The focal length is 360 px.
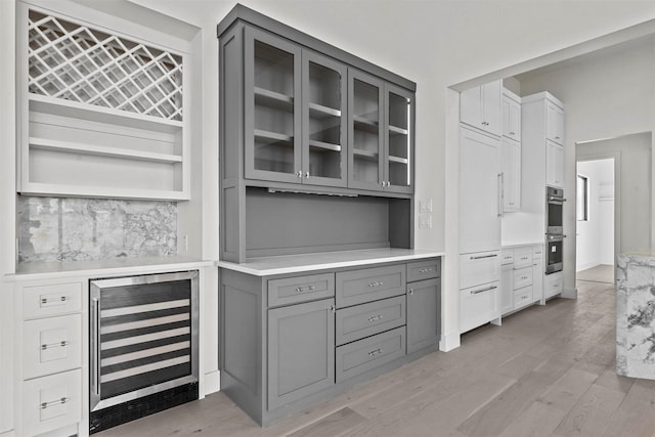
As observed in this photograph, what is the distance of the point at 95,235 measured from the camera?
2359 mm

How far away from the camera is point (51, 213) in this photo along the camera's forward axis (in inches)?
86.8

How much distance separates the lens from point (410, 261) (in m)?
2.85

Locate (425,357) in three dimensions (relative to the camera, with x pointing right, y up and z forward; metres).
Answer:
(0.80, -1.14, 2.97)

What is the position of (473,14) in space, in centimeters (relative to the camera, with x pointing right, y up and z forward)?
(114, 159, 283)

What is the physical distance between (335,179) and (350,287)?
808mm

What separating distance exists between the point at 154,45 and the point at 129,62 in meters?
0.23

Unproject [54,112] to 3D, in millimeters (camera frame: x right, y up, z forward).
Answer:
(-1620, 632, 2154)

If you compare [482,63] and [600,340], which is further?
[600,340]

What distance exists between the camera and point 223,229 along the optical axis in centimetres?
241

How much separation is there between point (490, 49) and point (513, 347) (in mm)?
2483

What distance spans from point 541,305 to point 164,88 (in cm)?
496

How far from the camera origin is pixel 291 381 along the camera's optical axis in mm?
2105

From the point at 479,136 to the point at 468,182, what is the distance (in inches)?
20.0

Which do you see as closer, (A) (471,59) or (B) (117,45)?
(B) (117,45)

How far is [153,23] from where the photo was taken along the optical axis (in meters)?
2.30

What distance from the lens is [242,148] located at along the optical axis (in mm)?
2240

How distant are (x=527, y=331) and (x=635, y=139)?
138 inches

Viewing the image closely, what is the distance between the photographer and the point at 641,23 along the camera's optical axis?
2.09 meters

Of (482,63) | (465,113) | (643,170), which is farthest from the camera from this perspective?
(643,170)

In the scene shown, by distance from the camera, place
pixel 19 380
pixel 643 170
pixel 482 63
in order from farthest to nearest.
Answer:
pixel 643 170 → pixel 482 63 → pixel 19 380

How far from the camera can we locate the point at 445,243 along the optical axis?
10.2 feet
